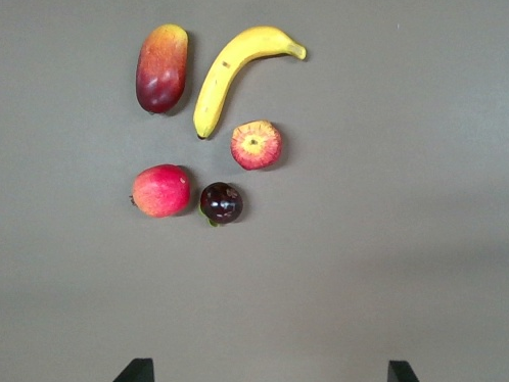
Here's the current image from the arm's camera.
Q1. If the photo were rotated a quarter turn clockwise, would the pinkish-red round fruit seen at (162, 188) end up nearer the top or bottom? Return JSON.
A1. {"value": "top"}

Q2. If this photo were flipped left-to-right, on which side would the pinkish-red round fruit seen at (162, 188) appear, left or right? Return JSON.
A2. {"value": "right"}

